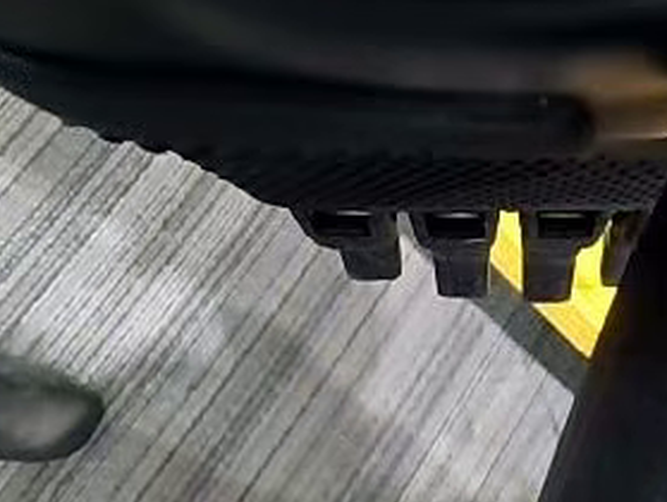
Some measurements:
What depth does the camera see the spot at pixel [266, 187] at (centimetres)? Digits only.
9.9
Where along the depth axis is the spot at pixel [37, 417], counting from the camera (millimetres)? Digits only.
540
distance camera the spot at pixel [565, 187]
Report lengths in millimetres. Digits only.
94
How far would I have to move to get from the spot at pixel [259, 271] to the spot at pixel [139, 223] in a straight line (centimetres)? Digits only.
8.9
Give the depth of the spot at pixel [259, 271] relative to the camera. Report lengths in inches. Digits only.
24.1
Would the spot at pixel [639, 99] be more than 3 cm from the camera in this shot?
yes
